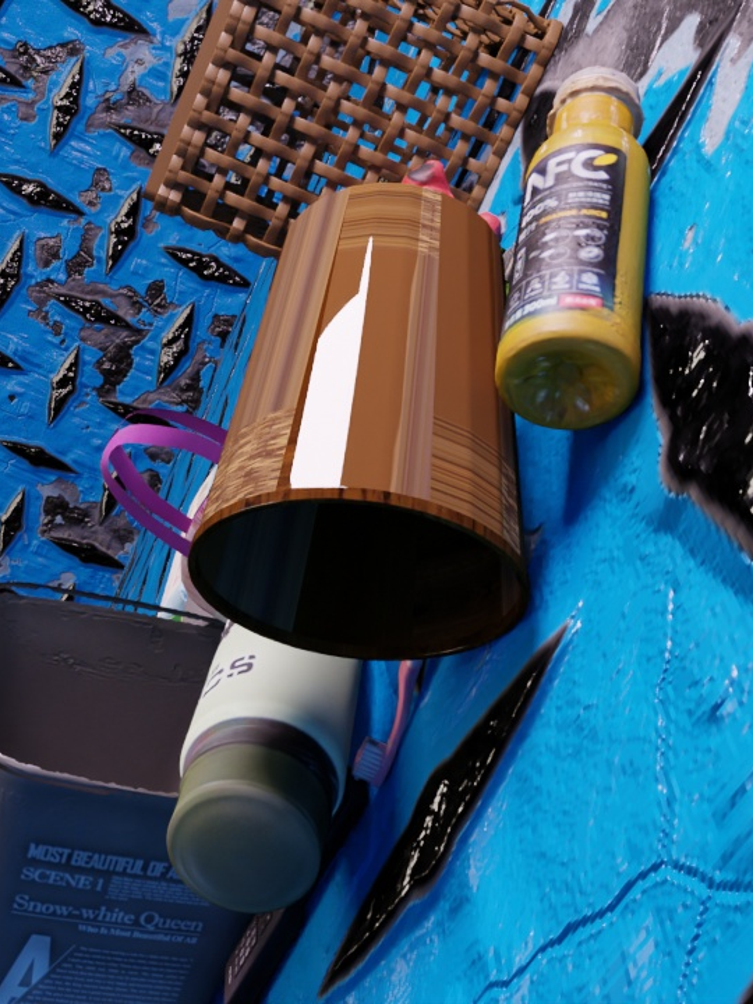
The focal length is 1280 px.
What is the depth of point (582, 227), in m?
0.505
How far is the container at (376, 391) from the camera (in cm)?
53.8
